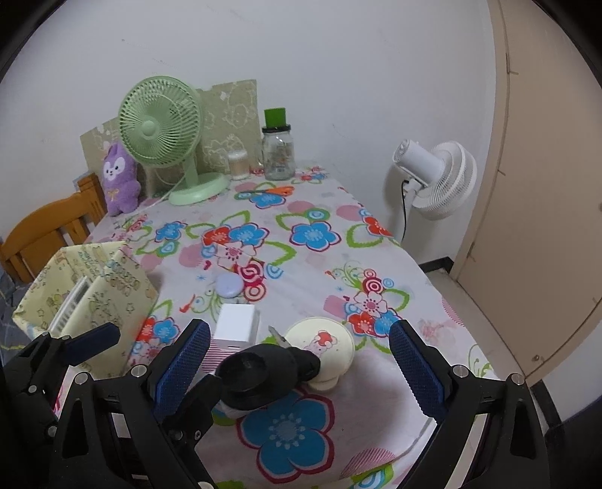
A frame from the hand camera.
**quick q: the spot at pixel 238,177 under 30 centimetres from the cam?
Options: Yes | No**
No

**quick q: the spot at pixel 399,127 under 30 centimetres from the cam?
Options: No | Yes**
No

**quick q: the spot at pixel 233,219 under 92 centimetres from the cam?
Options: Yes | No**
Yes

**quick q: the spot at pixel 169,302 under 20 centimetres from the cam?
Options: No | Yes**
No

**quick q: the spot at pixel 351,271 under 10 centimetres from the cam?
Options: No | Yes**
No

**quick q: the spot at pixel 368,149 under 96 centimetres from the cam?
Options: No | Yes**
Yes

